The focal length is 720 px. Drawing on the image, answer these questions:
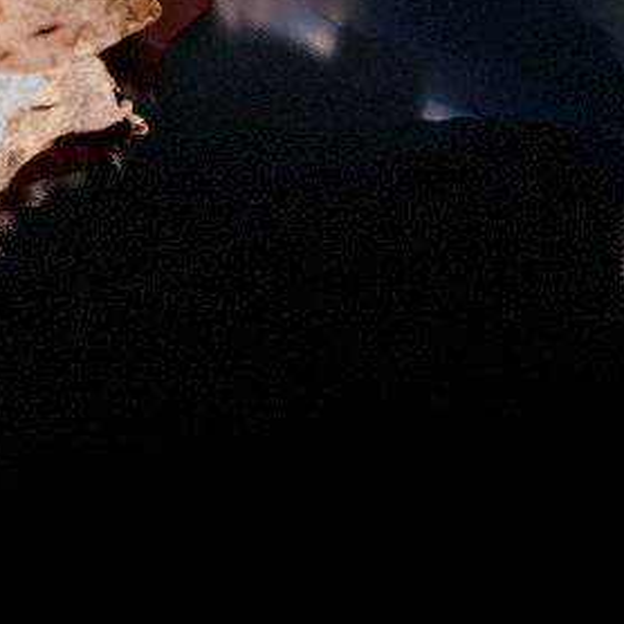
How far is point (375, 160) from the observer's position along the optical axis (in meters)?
10.3

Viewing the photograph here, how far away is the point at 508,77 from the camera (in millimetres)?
11562

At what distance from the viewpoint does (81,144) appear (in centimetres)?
987

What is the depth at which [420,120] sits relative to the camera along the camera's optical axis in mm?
10878

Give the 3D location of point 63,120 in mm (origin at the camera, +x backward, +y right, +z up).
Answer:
(-9955, -3671, 2819)

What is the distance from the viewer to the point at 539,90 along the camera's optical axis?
11.4 meters

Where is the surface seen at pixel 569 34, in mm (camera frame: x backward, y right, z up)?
(-12290, 4047, 4540)

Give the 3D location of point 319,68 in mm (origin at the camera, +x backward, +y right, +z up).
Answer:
(-11541, 48, 3937)

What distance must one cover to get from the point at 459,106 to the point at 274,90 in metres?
2.77

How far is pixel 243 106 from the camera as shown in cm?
1091

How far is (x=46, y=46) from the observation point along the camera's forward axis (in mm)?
11179

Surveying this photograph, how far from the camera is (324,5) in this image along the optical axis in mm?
12593

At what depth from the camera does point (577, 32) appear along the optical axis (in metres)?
12.3
